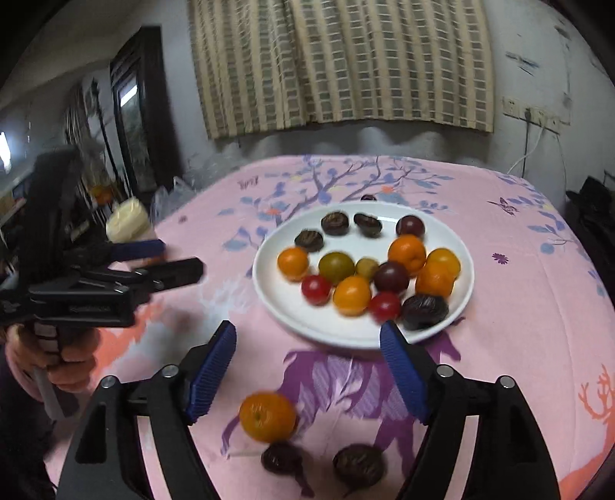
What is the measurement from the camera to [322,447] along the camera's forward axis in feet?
0.45

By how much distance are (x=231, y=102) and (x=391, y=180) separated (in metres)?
0.96

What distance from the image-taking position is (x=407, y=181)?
45.5 centimetres

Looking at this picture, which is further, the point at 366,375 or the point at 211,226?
the point at 211,226

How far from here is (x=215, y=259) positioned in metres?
0.35

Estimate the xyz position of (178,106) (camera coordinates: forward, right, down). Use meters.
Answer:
(1.132, -0.855, -1.021)

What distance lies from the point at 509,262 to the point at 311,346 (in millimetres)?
286

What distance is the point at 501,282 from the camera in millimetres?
221

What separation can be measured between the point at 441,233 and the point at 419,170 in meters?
0.30

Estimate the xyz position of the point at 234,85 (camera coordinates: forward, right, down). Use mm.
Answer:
(895, -371, -882)

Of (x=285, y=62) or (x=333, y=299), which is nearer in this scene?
(x=333, y=299)

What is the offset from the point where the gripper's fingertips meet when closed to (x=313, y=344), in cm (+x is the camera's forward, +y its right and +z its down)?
(8.3, 0.3, 4.0)

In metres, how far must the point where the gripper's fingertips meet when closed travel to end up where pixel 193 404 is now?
0.08

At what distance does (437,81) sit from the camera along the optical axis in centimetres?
56.0

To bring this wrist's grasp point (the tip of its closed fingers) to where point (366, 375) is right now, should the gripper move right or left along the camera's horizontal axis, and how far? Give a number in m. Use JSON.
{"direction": "right", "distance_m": 0.047}

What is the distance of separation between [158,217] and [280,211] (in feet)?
3.35

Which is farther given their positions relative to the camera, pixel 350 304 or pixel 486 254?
pixel 486 254

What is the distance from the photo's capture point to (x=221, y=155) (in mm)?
1246

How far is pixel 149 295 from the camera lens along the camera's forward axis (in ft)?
0.36

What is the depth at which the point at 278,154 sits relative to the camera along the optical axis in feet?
3.75

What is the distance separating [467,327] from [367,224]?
184mm

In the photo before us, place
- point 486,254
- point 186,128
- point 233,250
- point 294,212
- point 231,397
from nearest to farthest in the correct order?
point 231,397, point 486,254, point 233,250, point 294,212, point 186,128

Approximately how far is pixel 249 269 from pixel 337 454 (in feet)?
0.83

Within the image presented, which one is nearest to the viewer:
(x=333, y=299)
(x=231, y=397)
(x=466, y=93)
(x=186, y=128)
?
(x=231, y=397)

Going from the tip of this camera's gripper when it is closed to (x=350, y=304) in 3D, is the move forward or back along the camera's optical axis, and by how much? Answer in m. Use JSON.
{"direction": "forward", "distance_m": 0.082}

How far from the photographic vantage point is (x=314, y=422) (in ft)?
0.51

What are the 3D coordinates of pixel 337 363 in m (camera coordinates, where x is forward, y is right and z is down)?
(0.194, 0.025, 0.089)
